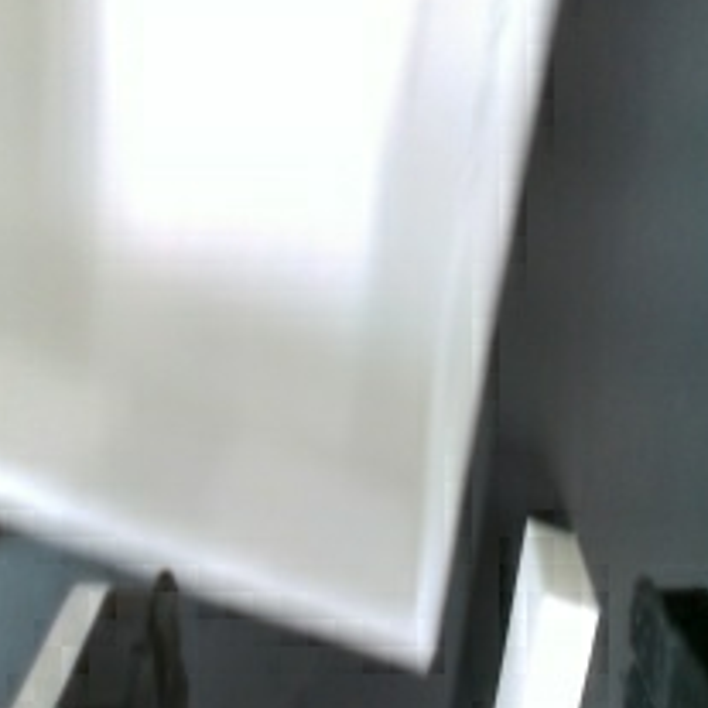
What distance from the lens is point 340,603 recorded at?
24.2 centimetres

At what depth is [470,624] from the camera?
238 millimetres

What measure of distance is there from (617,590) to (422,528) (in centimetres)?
8.4

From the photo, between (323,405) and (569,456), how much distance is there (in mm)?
101

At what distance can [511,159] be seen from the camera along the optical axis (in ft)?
0.651

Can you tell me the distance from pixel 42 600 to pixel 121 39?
151 millimetres

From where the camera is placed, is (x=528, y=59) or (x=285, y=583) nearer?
(x=528, y=59)

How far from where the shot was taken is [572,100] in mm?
193

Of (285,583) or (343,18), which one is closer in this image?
(343,18)

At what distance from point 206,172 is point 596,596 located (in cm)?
18.9

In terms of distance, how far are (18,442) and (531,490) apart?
220 mm

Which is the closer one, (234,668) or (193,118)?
(193,118)

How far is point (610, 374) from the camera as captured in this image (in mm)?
211

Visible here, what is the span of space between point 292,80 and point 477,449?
11.0 centimetres

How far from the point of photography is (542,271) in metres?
0.206

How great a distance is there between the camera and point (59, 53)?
0.203 m

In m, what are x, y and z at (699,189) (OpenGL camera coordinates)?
(0.127, 0.034, -0.196)

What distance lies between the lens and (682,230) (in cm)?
19.9

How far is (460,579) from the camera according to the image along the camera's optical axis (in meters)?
0.235

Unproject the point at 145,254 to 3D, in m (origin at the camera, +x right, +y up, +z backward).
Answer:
(-0.083, 0.022, -0.217)

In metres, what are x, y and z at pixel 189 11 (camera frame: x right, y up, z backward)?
(-0.059, 0.070, -0.197)
